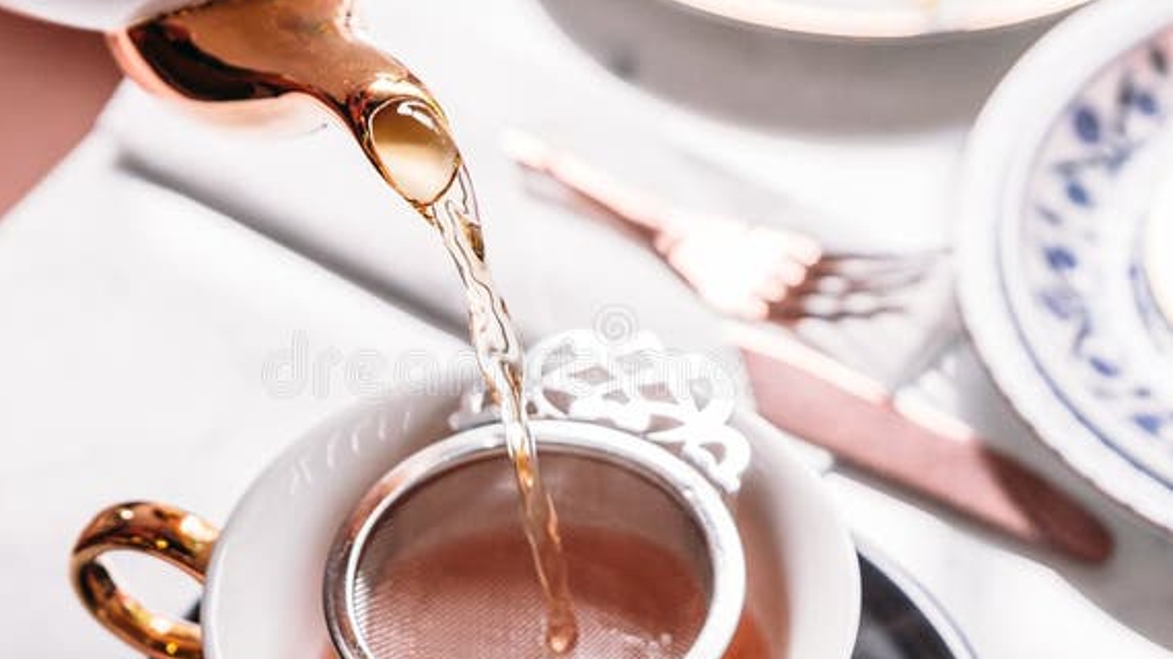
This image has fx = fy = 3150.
Prompt: In three-dimensional space, how far apart are the fork at (x=737, y=252) and the tea strainer at (x=478, y=633)? No need to be exact. Don't use digits.
Response: twelve centimetres

Prompt: Grasp planning: width of the fork at (x=737, y=252)? No need to be exact. Don't use digits.
Response: two centimetres

Prompt: Which is the more distant of the fork at (x=737, y=252) and the white porcelain teacup at (x=295, y=649)?
Response: the fork

Prompt: The tea strainer at (x=478, y=633) — depth? No need to be exact. Don't use digits.
Response: fifty-three centimetres

Prompt: what is distance of the knife at (x=861, y=402) to the camera
No need to be exact. Don't use digits.
Response: fifty-nine centimetres

